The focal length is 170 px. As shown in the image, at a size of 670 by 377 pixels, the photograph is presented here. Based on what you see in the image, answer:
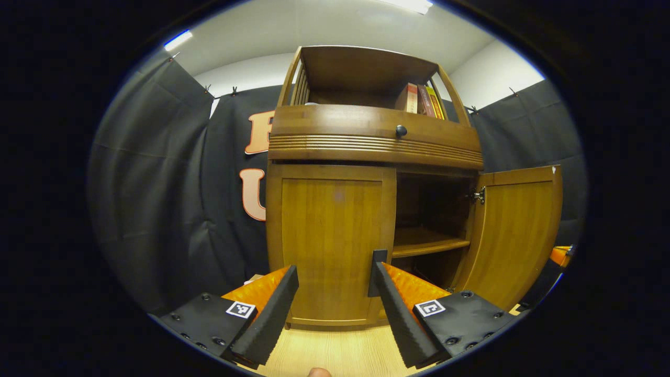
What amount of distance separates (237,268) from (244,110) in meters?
1.160

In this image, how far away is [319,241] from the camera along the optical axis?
0.333 meters

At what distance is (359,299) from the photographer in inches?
12.89

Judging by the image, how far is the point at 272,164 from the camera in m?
0.326

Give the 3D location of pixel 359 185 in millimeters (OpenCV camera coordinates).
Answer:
(51, -13, 337)

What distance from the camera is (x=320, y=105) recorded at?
324 mm

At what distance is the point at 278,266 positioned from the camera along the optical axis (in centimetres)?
32.5

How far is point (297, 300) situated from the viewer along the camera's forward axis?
0.324m

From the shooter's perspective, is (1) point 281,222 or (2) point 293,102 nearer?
(1) point 281,222

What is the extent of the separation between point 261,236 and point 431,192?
88.3 cm

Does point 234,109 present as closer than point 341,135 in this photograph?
No

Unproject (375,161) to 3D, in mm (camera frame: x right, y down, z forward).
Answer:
(80, -66, 324)

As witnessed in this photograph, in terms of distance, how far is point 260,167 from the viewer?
0.821 metres

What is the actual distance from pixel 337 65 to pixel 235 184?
0.881 meters

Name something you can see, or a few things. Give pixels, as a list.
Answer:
- pale wooden floor (341, 354)

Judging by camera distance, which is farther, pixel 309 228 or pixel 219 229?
pixel 219 229

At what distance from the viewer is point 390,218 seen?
34.2 centimetres

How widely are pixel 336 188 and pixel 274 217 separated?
0.483ft
